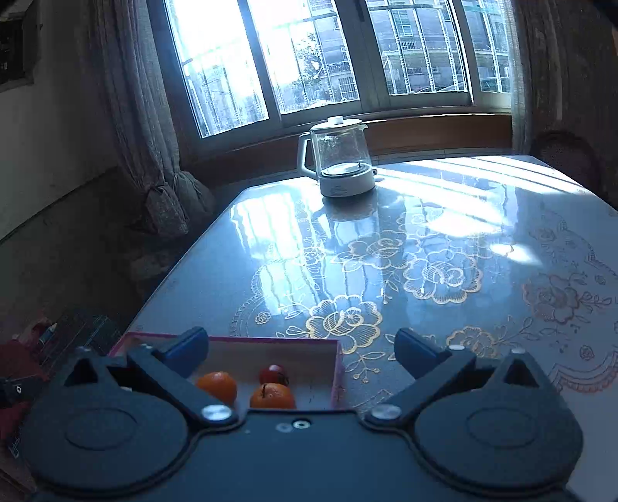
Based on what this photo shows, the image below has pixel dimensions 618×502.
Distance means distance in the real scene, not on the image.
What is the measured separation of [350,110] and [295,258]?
3.159ft

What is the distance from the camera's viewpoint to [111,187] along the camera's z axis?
4.529 feet

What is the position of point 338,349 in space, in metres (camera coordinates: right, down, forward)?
(0.030, 0.075, 0.243)

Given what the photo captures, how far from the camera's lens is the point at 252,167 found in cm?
122.6

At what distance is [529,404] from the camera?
48 millimetres

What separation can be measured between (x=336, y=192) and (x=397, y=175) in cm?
19.0

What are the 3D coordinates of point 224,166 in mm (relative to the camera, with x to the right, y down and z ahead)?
(-370, -449, 1244)

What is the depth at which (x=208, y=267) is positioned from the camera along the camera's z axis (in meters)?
0.50

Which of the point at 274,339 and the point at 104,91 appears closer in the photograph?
the point at 274,339

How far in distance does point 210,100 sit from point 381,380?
139.6 cm

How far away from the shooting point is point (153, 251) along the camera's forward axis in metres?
1.37

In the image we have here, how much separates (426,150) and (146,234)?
1.37 m

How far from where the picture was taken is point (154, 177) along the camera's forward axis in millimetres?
1093

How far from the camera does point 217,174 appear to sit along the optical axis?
1.27 meters

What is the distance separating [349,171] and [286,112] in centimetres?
77.4

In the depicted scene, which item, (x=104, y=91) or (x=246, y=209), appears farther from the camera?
(x=104, y=91)

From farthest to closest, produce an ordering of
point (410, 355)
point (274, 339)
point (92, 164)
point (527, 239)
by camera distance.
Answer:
1. point (92, 164)
2. point (527, 239)
3. point (274, 339)
4. point (410, 355)

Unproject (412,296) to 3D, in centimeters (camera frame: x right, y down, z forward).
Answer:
(12.7, 3.9, 31.9)

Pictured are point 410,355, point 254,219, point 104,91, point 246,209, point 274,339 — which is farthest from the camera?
point 104,91

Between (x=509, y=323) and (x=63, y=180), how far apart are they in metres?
1.82

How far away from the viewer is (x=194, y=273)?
489 mm

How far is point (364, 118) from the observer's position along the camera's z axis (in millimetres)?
1091

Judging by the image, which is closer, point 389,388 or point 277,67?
point 389,388
